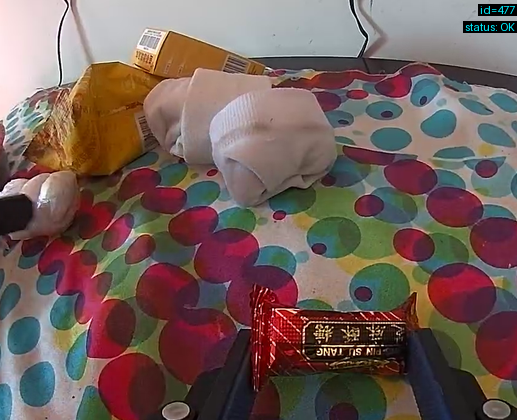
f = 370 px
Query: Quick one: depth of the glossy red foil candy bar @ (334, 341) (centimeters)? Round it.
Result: Approximately 10cm
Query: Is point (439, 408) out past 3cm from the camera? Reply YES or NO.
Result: YES
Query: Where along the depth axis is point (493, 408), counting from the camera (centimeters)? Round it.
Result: Approximately 6cm
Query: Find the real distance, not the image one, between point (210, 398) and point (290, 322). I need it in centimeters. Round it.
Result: Approximately 4cm
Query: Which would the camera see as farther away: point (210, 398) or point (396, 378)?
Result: Point (396, 378)
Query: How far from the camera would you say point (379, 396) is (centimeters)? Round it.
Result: Approximately 10cm
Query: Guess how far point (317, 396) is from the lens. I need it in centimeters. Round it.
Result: Approximately 11cm
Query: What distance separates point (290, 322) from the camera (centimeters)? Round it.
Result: Approximately 11cm
